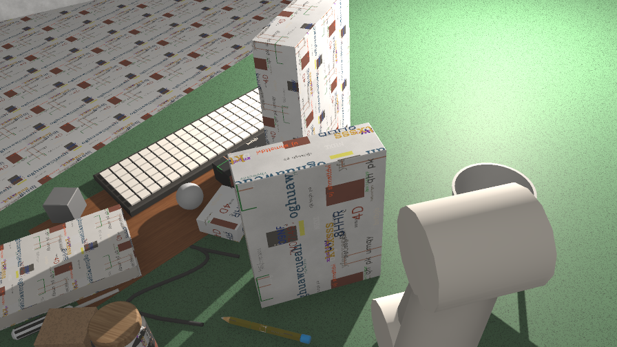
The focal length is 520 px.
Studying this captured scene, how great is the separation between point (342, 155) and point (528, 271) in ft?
0.890

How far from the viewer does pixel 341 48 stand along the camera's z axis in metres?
0.760

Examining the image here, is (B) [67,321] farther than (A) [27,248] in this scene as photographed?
No

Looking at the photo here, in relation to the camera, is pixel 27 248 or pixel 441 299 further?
pixel 27 248

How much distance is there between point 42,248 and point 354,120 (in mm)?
570

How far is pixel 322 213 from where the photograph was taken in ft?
1.963

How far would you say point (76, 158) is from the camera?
2.318 m

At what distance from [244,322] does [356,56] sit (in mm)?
706

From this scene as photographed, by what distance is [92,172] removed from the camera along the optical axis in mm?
917

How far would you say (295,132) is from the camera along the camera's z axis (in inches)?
27.56

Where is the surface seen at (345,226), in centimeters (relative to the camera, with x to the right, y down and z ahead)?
(4.5, 6.4, 62.4)

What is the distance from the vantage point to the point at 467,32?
1.213 metres

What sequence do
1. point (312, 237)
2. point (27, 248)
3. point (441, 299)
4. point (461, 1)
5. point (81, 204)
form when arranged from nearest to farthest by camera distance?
1. point (441, 299)
2. point (312, 237)
3. point (27, 248)
4. point (81, 204)
5. point (461, 1)

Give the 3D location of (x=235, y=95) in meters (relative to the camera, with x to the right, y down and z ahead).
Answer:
(-0.151, -0.163, 1.074)

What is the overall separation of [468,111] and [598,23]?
0.496 metres

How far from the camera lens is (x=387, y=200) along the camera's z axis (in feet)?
2.688

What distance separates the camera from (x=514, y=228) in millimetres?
317

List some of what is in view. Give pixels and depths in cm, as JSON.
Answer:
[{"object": "box", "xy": [65, 328], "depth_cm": 62.8}, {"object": "ball", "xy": [189, 196], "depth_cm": 80.1}, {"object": "keyboard", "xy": [182, 154], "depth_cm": 91.0}]
